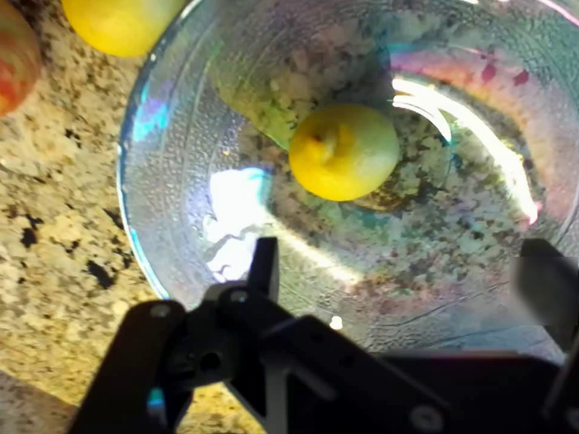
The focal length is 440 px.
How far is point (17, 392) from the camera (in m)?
0.467
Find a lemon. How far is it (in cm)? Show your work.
Position in the image: (342, 149)
Edge pixels: (292, 171), (395, 131)
Size in pixels = √((395 − 292)² + (171 − 131)²) = 110 px
Physical size ≈ 6.7 cm
Distance = focal length × physical size ÷ size in pixels = 440 × 6.7 ÷ 110 = 26.8 cm
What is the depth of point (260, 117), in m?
0.305
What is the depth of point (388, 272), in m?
0.367
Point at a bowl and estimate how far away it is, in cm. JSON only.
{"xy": [533, 92], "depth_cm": 28.3}
